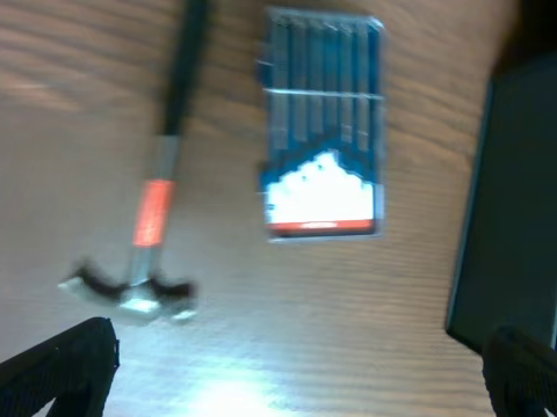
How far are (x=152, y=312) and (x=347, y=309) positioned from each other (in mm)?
117

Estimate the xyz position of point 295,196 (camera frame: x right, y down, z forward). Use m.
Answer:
(0.010, -0.007, 0.227)

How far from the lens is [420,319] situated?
0.820 ft

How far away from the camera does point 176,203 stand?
22.1 cm

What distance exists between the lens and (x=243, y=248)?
228 mm

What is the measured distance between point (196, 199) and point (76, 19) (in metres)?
0.12

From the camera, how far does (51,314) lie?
211 mm

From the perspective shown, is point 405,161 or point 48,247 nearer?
point 48,247

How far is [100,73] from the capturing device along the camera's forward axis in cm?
21.2

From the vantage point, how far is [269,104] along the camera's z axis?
21.7 centimetres

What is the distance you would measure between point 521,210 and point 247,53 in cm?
18.3

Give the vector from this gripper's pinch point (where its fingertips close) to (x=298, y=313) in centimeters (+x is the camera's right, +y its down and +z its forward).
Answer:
(0.8, 3.2, 14.0)

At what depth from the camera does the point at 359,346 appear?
0.797 feet

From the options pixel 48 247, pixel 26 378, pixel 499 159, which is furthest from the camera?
pixel 499 159

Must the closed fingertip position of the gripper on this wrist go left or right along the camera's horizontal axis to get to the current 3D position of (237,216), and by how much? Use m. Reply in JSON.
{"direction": "left", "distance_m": 0.029}

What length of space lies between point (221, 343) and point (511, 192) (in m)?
0.20

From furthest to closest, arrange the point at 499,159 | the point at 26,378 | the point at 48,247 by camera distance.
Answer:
the point at 499,159 > the point at 48,247 > the point at 26,378

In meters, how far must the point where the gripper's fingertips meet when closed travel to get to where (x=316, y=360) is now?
0.16

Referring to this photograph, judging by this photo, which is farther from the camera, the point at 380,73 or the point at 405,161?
the point at 405,161

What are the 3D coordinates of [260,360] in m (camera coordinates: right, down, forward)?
(-0.011, 0.094, 0.232)

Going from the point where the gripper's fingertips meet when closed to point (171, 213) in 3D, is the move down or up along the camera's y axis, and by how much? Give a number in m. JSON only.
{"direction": "up", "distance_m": 0.031}

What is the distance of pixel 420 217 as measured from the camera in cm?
24.7

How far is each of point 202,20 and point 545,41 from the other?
24.1 centimetres

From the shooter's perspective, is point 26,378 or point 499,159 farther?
point 499,159

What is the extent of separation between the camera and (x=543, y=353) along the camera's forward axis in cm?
7.2

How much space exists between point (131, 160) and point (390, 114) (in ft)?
0.53

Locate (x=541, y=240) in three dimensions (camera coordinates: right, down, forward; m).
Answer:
(0.140, 0.017, 0.190)
